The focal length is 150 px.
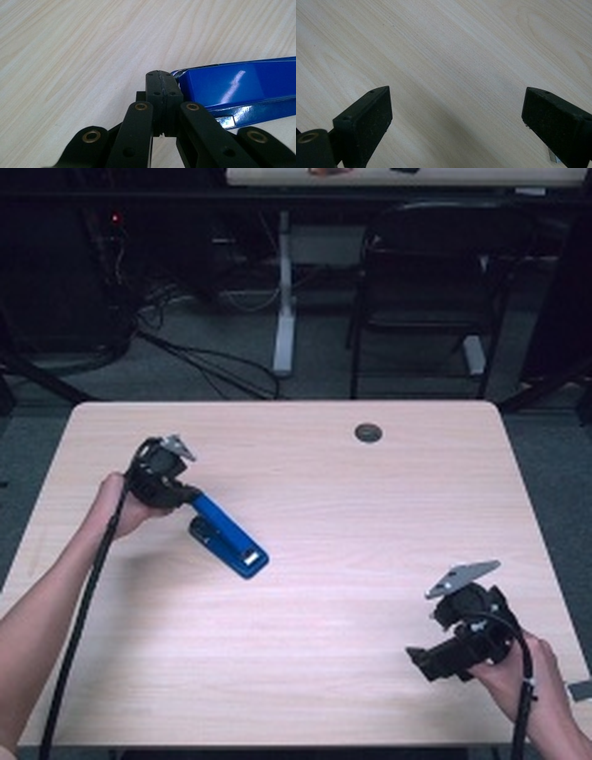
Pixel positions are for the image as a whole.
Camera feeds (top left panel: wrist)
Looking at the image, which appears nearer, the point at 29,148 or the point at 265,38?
the point at 29,148

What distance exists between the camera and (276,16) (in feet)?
0.53

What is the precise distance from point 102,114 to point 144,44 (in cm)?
8.1

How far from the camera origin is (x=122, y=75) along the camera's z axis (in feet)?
0.49

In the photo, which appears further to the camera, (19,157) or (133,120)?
(19,157)

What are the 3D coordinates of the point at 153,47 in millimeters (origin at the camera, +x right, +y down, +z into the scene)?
(5, -38, 156)

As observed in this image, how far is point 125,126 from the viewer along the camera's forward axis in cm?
6.3

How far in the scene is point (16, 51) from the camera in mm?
158

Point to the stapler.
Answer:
[241,84]

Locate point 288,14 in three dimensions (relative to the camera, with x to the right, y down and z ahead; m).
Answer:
(0.149, -0.074, 0.161)

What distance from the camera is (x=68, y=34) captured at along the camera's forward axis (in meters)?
0.16

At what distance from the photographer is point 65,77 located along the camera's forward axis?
0.15 meters

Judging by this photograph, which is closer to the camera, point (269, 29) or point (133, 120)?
point (133, 120)

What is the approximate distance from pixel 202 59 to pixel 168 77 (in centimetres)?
6.4

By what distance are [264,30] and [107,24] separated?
16.6cm

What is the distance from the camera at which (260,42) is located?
153mm

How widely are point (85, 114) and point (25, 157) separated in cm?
6.2

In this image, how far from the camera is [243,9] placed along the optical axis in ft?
0.54
